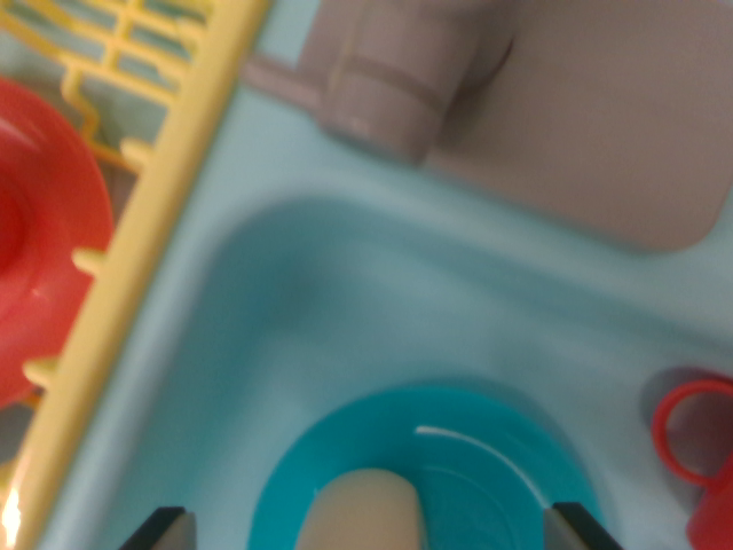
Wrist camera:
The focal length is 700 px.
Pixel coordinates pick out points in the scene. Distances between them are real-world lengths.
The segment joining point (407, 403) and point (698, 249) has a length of 89mm.
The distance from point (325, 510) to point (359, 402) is 38mm.
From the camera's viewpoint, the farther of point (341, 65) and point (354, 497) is point (354, 497).
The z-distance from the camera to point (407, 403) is 198mm.
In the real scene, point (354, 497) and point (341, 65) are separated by 109mm, point to point.
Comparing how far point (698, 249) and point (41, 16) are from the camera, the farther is point (41, 16).
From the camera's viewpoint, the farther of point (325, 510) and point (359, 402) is point (359, 402).
